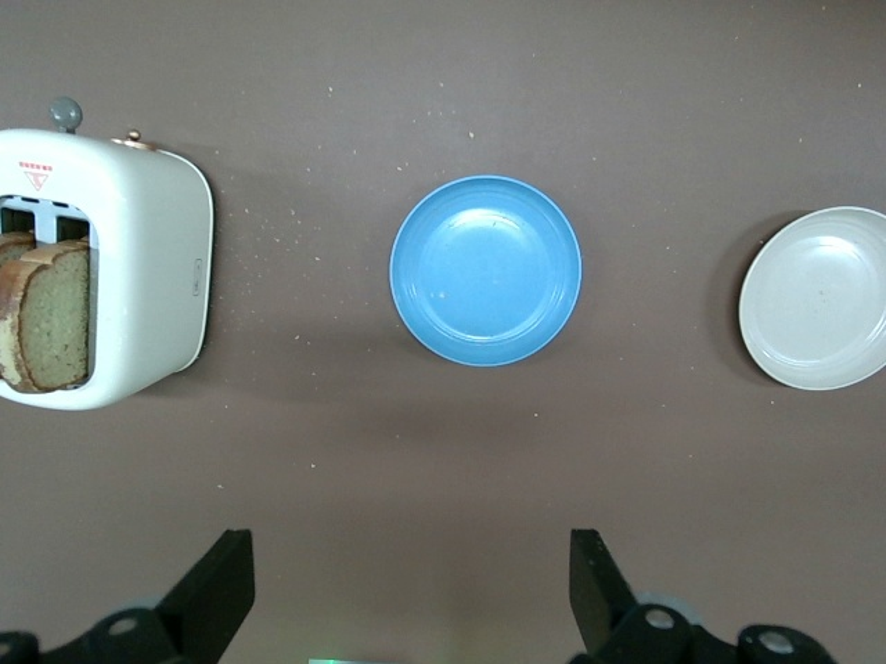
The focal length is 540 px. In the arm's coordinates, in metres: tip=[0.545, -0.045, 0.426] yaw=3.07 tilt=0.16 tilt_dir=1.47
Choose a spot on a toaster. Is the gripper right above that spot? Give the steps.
Toaster: at (128, 194)
Where the gripper would land: (440, 299)
Gap right in the image ~ -0.237 m
Gap up in the image ~ 0.112 m
Image right, in the arm's axes = (cos(yaw), sin(yaw)) = (cos(3.07), sin(3.07)) = (-0.997, 0.072)
Image up, in the arm's axes = (-sin(yaw), cos(yaw)) = (-0.072, -0.997)
Move = gap right * image right + gap up * image up = -0.237 * (-0.997, 0.072) + 0.112 * (-0.072, -0.997) = (0.228, -0.129) m
New position = tip + move = (0.545, -0.045) + (0.228, -0.129) = (0.773, -0.174) m
Distance to move = sqrt(0.228**2 + (-0.129)**2) = 0.262 m
Lined up (within 0.02 m)? 0.262 >= 0.02, so no
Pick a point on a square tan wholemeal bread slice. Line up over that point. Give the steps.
Square tan wholemeal bread slice: at (44, 287)
Where the gripper would land: (440, 299)
Gap right in the image ~ -0.274 m
Gap up in the image ~ 0.049 m
Image right, in the arm's axes = (cos(yaw), sin(yaw)) = (cos(3.07), sin(3.07)) = (-0.997, 0.072)
Image up, in the arm's axes = (-sin(yaw), cos(yaw)) = (-0.072, -0.997)
Move = gap right * image right + gap up * image up = -0.274 * (-0.997, 0.072) + 0.049 * (-0.072, -0.997) = (0.270, -0.069) m
New position = tip + move = (0.545, -0.045) + (0.270, -0.069) = (0.815, -0.114) m
Distance to move = sqrt(0.270**2 + (-0.069)**2) = 0.279 m
Lined up before moving (within 0.02 m)? 0.279 >= 0.02, so no
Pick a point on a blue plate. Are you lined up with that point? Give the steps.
Blue plate: at (485, 256)
Where the gripper would land: (440, 299)
Gap right in the image ~ 0.049 m
Gap up in the image ~ 0.045 m
Image right, in the arm's axes = (cos(yaw), sin(yaw)) = (cos(3.07), sin(3.07)) = (-0.997, 0.072)
Image up, in the arm's axes = (-sin(yaw), cos(yaw)) = (-0.072, -0.997)
Move = gap right * image right + gap up * image up = 0.049 * (-0.997, 0.072) + 0.045 * (-0.072, -0.997) = (-0.052, -0.041) m
New position = tip + move = (0.545, -0.045) + (-0.052, -0.041) = (0.493, -0.086) m
Distance to move = sqrt((-0.052)**2 + (-0.041)**2) = 0.066 m
Lined up (within 0.02 m)? 0.066 >= 0.02, so no
